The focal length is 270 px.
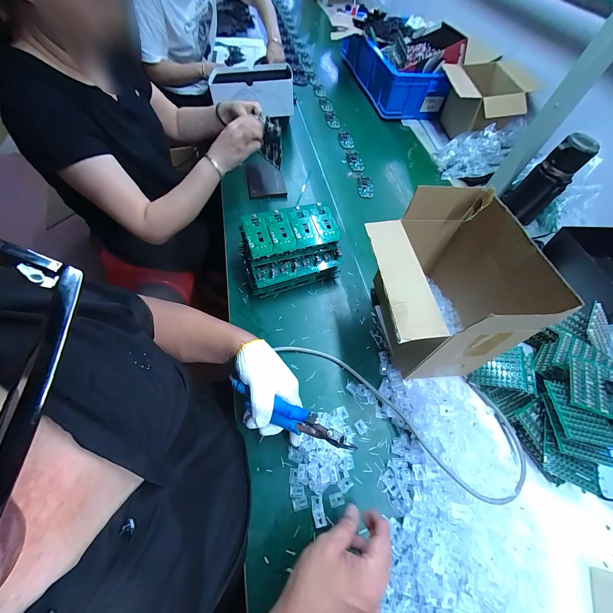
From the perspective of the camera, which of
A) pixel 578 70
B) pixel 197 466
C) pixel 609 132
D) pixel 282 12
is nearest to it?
pixel 197 466

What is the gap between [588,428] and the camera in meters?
0.395

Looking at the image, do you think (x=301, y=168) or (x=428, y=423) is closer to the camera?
(x=428, y=423)

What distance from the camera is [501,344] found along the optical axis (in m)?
0.378

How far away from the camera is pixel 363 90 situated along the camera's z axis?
100.5cm

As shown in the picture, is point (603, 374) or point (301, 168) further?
point (301, 168)

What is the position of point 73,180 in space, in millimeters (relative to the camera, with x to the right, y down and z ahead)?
(-451, -243, 521)

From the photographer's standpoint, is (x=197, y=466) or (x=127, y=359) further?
(x=197, y=466)

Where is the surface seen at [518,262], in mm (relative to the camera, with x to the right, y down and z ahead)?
(314, -65, 398)

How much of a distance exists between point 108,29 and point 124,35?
42 millimetres

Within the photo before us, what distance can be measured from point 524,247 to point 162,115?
0.912 meters

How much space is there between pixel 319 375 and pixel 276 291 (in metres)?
0.196

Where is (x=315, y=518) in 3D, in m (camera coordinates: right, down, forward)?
(0.012, 0.301, 0.382)

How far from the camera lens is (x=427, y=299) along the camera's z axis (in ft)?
1.184

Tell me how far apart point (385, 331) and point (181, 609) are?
1.481 feet

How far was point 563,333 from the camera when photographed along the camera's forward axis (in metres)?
0.483

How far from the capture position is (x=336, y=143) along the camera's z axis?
879mm

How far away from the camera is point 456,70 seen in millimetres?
868

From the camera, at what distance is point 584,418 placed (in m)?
0.399

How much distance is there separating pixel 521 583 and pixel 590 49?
0.858 m

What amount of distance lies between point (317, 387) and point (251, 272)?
10.00 inches

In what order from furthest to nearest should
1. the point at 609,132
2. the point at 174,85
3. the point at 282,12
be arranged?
the point at 282,12, the point at 174,85, the point at 609,132

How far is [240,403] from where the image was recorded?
17.31 inches
